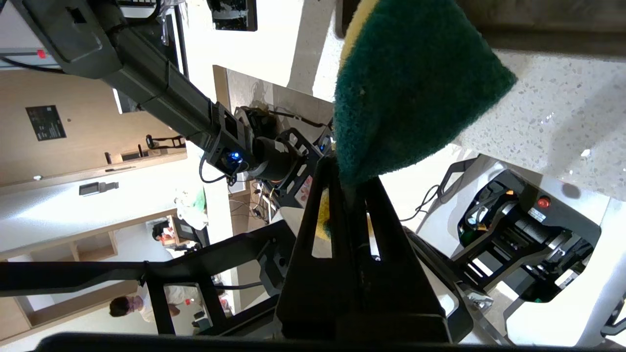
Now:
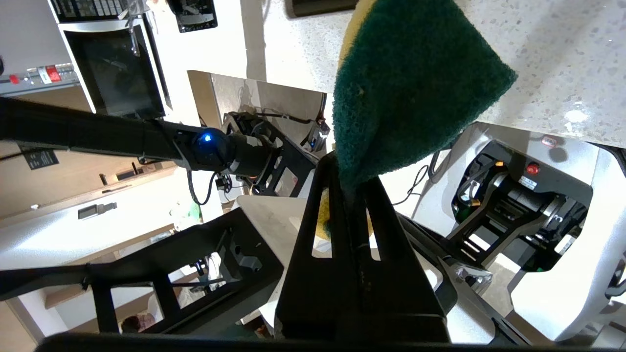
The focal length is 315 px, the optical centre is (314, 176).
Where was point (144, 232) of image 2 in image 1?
[142, 215]
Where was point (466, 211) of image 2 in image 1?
[470, 234]
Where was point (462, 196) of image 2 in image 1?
[469, 219]
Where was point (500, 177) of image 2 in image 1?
[509, 206]
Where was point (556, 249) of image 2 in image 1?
[557, 282]
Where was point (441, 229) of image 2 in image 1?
[445, 249]
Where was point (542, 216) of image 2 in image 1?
[547, 248]
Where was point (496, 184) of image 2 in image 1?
[504, 211]
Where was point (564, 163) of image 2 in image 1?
[576, 200]
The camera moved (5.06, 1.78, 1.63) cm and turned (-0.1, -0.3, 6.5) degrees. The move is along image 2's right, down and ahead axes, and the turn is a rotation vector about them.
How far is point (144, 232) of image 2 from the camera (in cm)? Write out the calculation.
In image 1: (142, 215)
Lens distortion: small
Corrected for the turn = (142, 215) rotated by (0.1, 0.3, -6.5) degrees = (150, 233)
Parallax in x = 150 - 144 = 6 px, too small to triangulate
Depth by eye: about 322.0 cm
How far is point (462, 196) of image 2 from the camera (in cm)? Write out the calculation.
In image 1: (469, 219)
Lens distortion: small
Corrected for the turn = (469, 219) rotated by (0.1, 0.3, -6.5) degrees = (475, 201)
Parallax in x = 475 - 462 = 13 px
Pixels from centre = 475 - 314 = 161 px
Depth = (focal length * move right - pixels from centre * move ahead) / parallax = (315 * 5.06 - 161 * 1.63) / 13 = (1593.9 - 262.43) / 13 = 1331.47 / 13 = 102.4 cm
